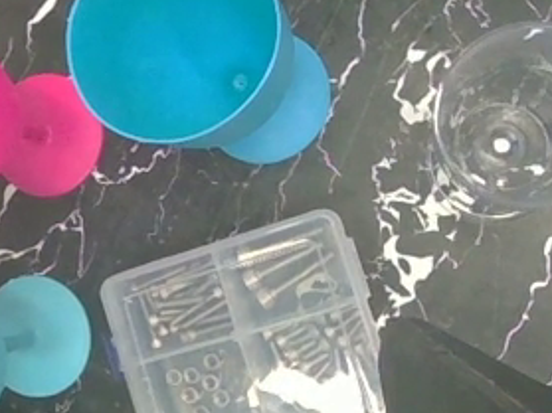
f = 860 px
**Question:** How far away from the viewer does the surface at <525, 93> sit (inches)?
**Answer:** approx. 18.1 inches

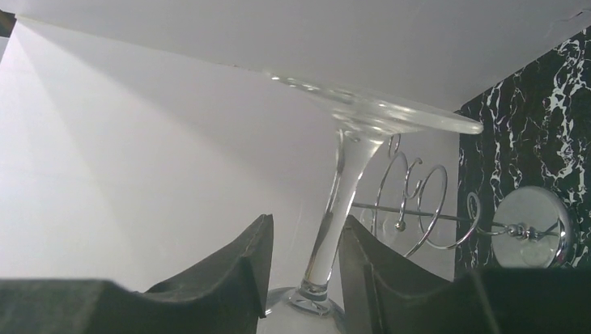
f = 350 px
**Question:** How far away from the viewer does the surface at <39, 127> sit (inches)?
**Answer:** approx. 26.9 inches

